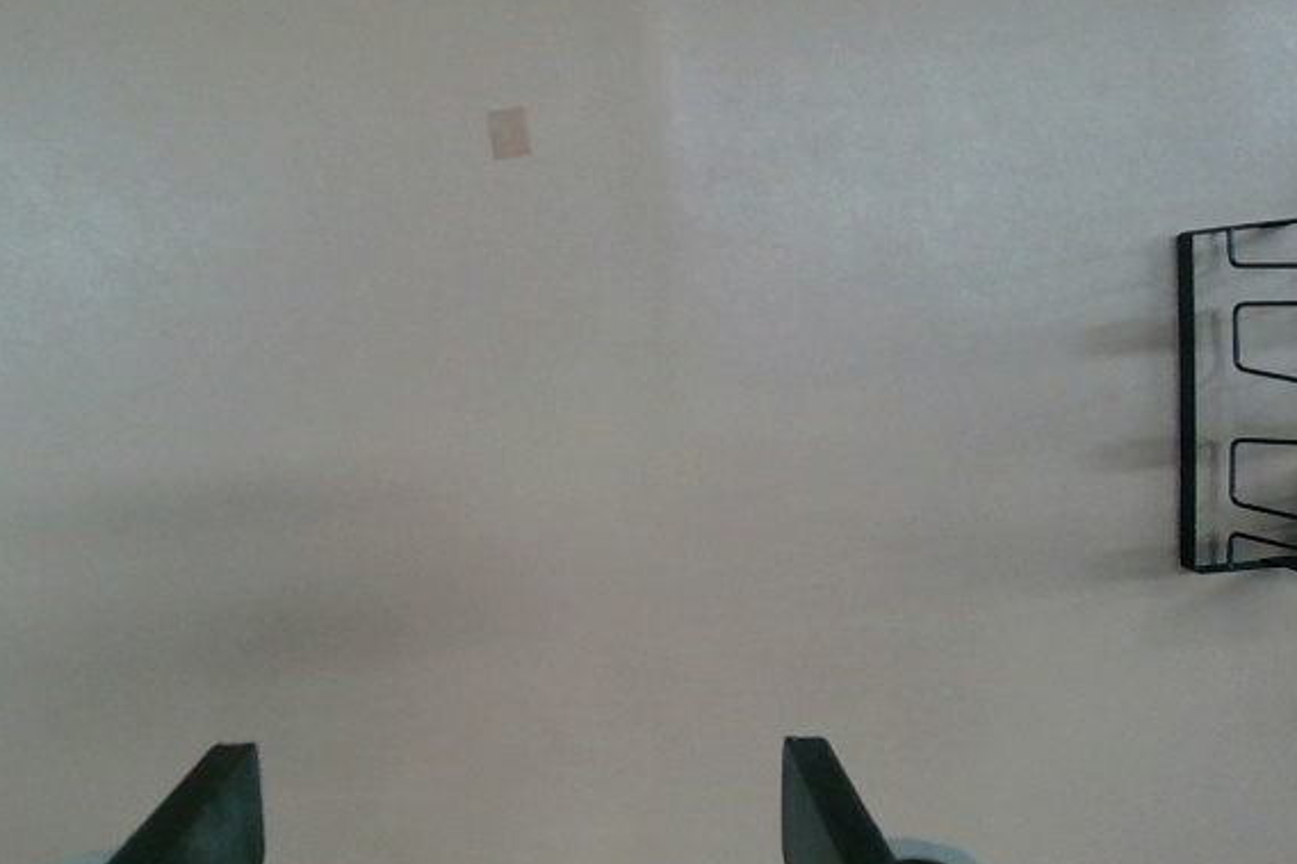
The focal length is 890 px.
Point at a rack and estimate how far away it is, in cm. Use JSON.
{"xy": [1241, 308], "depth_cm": 57.3}
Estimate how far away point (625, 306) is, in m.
0.567
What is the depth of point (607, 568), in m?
0.588
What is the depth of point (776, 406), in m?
0.577
